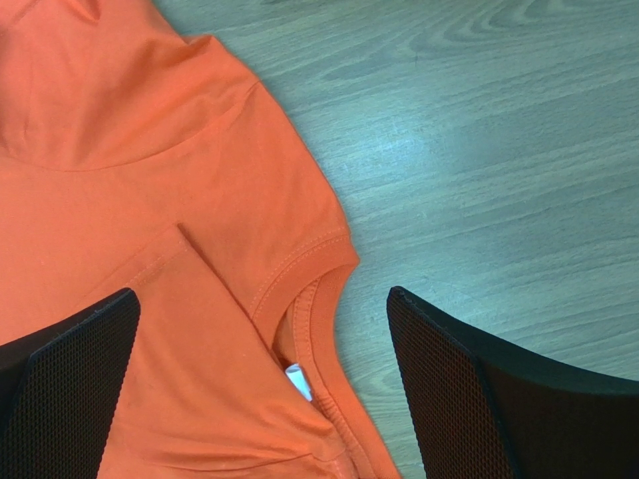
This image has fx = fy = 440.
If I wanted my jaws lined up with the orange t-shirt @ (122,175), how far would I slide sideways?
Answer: 10.2cm to the left
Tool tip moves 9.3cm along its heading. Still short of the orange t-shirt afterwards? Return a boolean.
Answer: true
